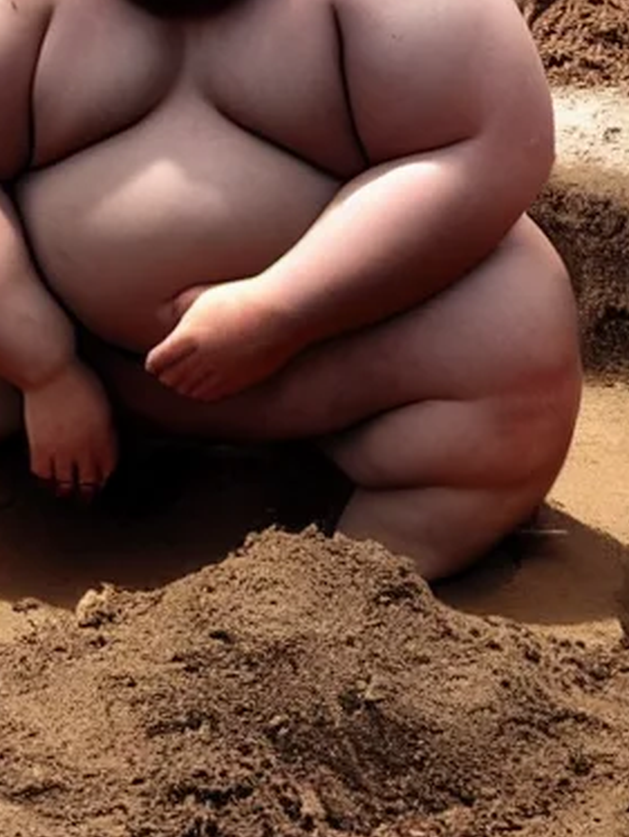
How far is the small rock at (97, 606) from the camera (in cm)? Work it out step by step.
Edge pixels: (94, 588), (94, 628)
True size ≈ 5.1 cm
Size in the image = 628 − 588 = 40 px
Focal length ≈ 2260 px
Depth = focal length × true size / size in the image = 2260 × 5.1 / 40 = 288.1 cm
